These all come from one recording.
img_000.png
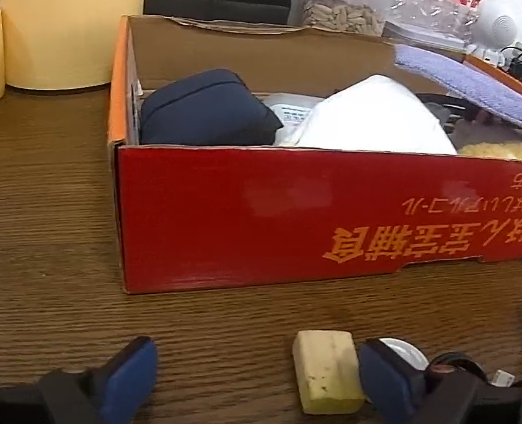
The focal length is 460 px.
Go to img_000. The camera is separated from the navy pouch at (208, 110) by 9.4 inches.
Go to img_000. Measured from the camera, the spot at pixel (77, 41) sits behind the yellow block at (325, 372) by 7.4 inches.
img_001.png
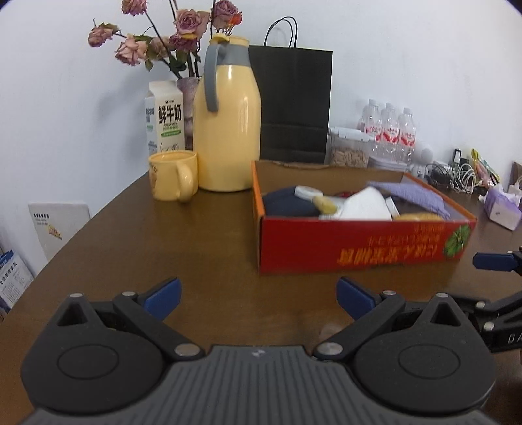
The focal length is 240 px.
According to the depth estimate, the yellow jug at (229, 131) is 16.8 inches from the camera.
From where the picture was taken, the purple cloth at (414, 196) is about 11.7 inches away.
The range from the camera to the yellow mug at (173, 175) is 15.9 inches.
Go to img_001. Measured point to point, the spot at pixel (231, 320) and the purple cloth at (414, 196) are 11.5 inches apart.
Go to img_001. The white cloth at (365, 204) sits 11.4 inches from the camera.
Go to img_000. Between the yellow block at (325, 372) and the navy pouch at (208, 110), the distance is 5.8 inches.
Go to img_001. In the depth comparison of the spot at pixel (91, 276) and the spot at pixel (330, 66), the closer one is the spot at pixel (91, 276).
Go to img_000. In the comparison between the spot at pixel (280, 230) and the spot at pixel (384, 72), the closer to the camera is the spot at pixel (280, 230).
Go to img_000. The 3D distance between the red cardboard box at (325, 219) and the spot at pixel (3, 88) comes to 12.6 inches.
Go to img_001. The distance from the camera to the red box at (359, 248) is 9.9 inches.
